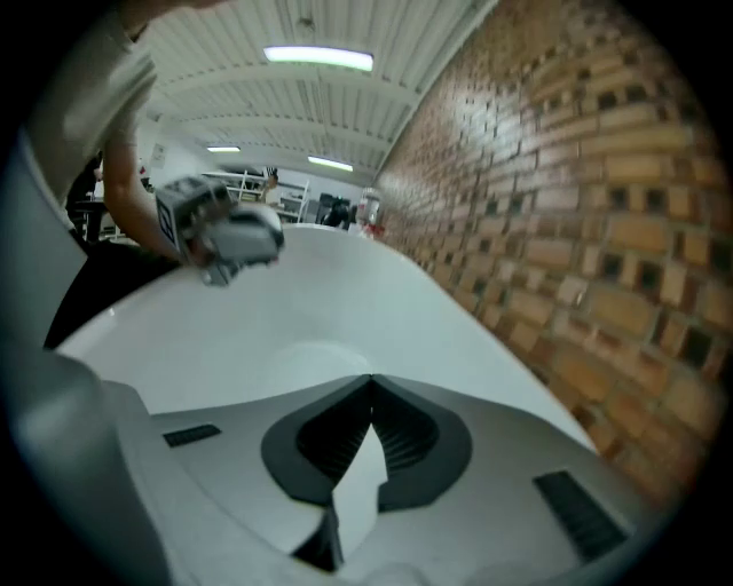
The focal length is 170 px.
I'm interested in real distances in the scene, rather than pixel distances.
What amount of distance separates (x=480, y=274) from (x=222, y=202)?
23.37 inches

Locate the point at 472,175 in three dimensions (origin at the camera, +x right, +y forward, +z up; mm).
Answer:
(396, 532, 437)

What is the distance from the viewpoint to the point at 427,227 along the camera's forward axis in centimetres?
84.5

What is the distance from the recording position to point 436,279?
0.679 m

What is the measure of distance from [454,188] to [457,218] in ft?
0.562

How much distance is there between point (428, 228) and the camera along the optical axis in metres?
0.835

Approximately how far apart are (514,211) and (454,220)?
0.946ft

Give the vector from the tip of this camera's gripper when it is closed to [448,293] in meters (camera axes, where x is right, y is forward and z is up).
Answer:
(0.293, 0.482, 0.038)

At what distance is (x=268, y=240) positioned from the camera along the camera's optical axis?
165 mm

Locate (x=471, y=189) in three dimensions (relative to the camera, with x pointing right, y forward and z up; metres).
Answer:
(0.383, 0.537, 0.375)

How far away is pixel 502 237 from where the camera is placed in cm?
39.0

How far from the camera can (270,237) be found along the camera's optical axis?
0.542ft

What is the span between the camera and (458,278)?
1.795 ft

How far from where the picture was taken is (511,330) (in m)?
0.323

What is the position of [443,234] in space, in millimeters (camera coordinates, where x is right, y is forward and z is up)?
(322, 689, 239)

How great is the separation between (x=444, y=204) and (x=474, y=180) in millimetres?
200

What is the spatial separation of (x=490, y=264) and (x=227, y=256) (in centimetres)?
56.5

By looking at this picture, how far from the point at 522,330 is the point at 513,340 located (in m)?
0.032

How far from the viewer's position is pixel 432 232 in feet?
2.598
